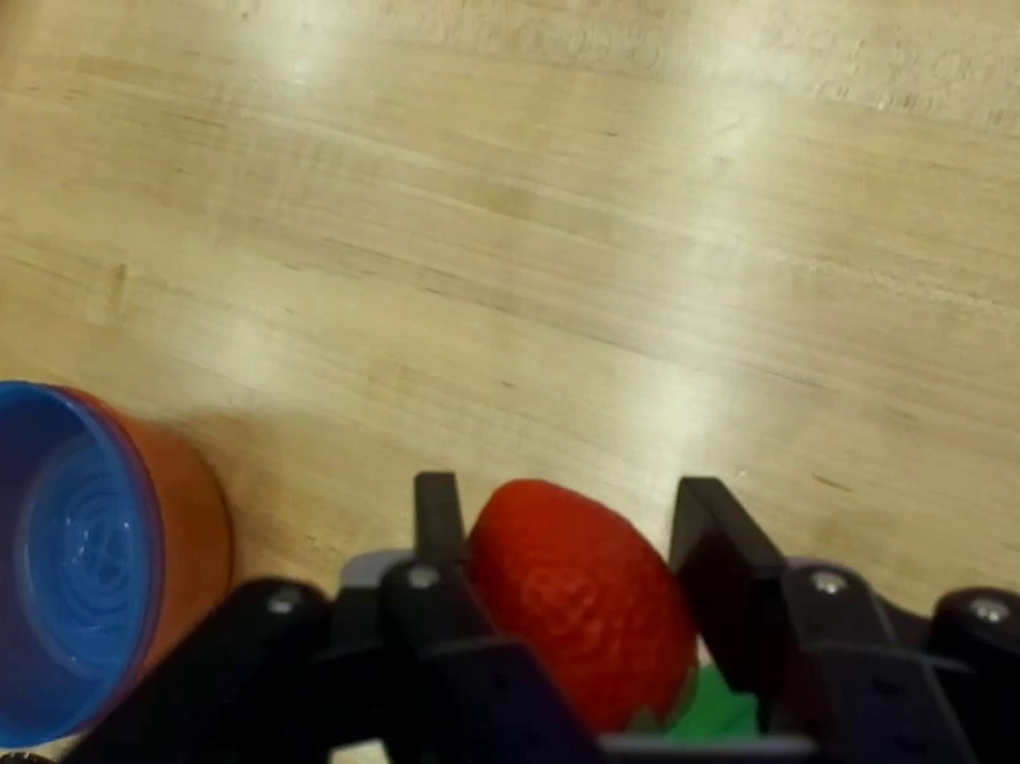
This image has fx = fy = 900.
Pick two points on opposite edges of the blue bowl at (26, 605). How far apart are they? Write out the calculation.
True size ~ 11.8 cm
Edge pixels: (26, 382), (26, 746)
Apparent size = 746 - 382 = 364 px
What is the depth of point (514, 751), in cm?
8.4
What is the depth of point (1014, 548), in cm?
21.7
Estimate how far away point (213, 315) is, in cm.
33.7
